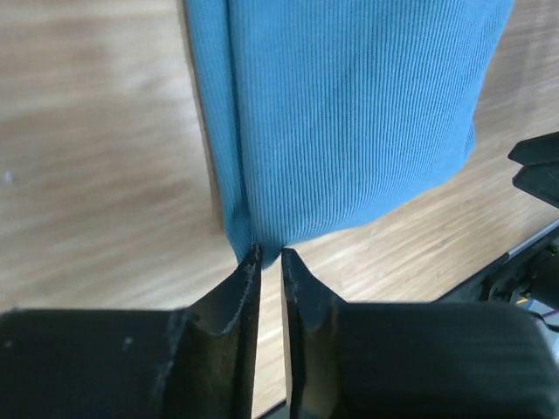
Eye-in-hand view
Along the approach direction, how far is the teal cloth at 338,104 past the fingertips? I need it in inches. 1.3 inches
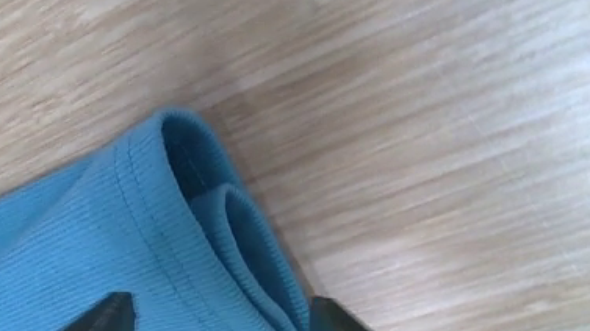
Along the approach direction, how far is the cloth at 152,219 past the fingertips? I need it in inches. 0.9 inches
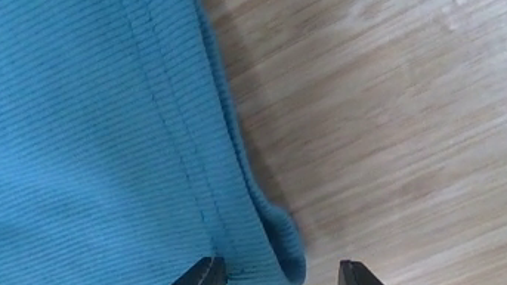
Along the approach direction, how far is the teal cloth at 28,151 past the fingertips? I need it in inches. 0.9 inches
